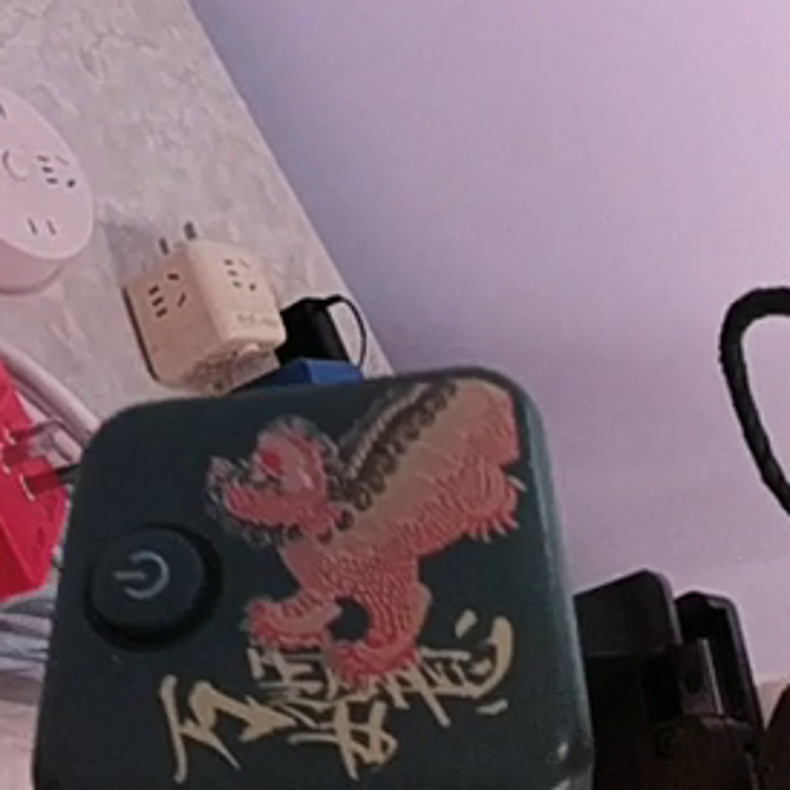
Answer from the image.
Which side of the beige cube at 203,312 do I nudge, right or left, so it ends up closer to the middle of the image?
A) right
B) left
B
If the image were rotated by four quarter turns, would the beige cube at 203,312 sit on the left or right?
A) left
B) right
A
